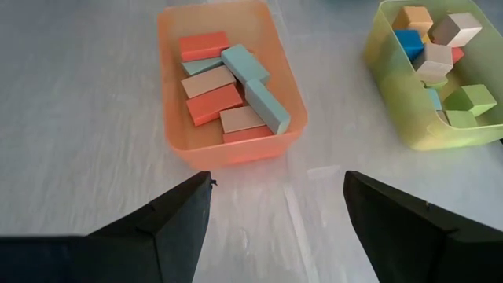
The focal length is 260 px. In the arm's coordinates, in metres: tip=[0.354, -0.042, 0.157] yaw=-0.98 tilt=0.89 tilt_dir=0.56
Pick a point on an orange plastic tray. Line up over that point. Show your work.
Orange plastic tray: pixel (240, 18)
Where the gripper would land: (256, 243)
Offset right in the image ≈ -0.020 m
Offset up in the image ≈ 0.248 m
Image right, in the arm's axes = (cos(yaw), sin(yaw)) = (cos(-0.98), sin(-0.98)) = (0.557, -0.830)
Image up, in the arm's axes = (-sin(yaw), cos(yaw)) = (0.830, 0.557)
Move = offset right × image right + offset up × image up = -0.020 × (0.557, -0.830) + 0.248 × (0.830, 0.557) = (0.195, 0.155) m
Target = tip + move = (0.354, -0.042) + (0.195, 0.155) = (0.549, 0.113) m
Distance to move = √(0.195² + 0.155²) = 0.249 m
Lined up to begin with (within 0.02 m)? 0.249 ≥ 0.02, so no
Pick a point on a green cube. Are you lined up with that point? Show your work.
Green cube: pixel (472, 99)
Where the gripper would land: (256, 243)
Offset right in the image ≈ 0.251 m
Offset up in the image ≈ 0.151 m
Image right, in the arm's axes = (cos(yaw), sin(yaw)) = (cos(-0.98), sin(-0.98)) = (0.557, -0.830)
Image up, in the arm's axes = (-sin(yaw), cos(yaw)) = (0.830, 0.557)
Move = offset right × image right + offset up × image up = 0.251 × (0.557, -0.830) + 0.151 × (0.830, 0.557) = (0.265, -0.124) m
Target = tip + move = (0.354, -0.042) + (0.265, -0.124) = (0.619, -0.166) m
Distance to move = √(0.265² + (-0.124)²) = 0.293 m
Lined up (within 0.02 m)? 0.293 ≥ 0.02, so no
